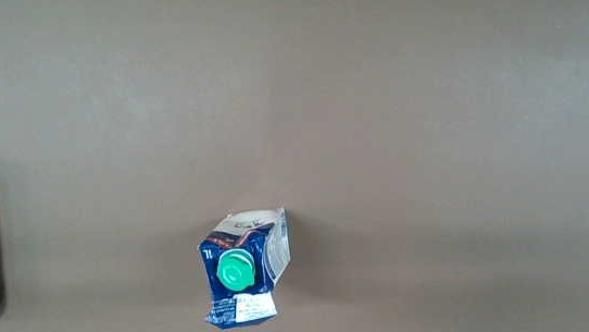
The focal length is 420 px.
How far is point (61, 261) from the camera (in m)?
0.559
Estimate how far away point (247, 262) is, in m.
0.364
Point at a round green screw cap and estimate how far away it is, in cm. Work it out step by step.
Pixel: (235, 266)
Edge pixels: (235, 249), (235, 291)
Apparent size = 291 − 249 = 42 px
Real size ≈ 3.6 cm
Depth = focal length × real size / apparent size = 420 × 3.6 / 42 = 36.0 cm
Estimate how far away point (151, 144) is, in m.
0.536
